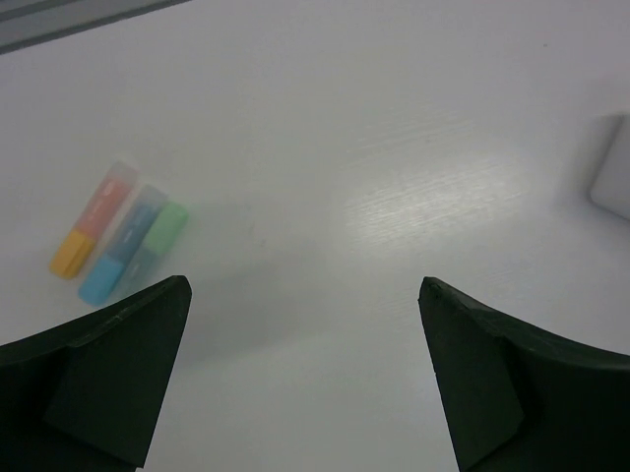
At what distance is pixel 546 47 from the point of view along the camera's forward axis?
0.352 meters

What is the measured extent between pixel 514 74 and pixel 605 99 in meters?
0.090

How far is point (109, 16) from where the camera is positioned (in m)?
0.350

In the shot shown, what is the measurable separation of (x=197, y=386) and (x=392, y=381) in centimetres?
18.1

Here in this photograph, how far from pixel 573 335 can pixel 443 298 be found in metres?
0.319

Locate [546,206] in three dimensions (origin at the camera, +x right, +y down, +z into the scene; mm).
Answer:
(214, -32, 356)

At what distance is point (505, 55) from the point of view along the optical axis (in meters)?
0.351

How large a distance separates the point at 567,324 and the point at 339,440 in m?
0.241

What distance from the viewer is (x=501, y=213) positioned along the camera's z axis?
1.165ft

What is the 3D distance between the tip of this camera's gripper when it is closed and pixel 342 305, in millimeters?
211

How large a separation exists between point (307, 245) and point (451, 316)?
24.2 cm

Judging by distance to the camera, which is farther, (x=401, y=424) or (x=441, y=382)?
(x=401, y=424)

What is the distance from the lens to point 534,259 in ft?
1.171

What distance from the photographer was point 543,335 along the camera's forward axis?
8.5 centimetres

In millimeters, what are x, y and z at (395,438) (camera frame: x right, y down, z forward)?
(73, 185, 359)

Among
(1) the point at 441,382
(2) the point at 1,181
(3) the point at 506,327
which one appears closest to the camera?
(3) the point at 506,327

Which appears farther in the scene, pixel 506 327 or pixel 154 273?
pixel 154 273

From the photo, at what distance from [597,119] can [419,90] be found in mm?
169

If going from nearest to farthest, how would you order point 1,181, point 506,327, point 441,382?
1. point 506,327
2. point 441,382
3. point 1,181

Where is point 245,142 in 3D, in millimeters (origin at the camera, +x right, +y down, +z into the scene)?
(-65, -90, 348)

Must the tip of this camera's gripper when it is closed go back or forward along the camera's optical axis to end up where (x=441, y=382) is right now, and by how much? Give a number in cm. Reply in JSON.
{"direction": "back", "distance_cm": 2.4}

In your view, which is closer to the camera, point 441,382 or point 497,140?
point 441,382

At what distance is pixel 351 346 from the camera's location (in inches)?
14.00

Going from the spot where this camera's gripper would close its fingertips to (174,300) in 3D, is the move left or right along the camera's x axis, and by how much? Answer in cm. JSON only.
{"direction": "left", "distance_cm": 4.5}

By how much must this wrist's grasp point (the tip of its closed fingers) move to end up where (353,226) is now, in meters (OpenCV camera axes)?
(0.039, -0.030, 0.203)

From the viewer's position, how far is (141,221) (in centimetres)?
34.2

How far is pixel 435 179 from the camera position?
0.353 metres
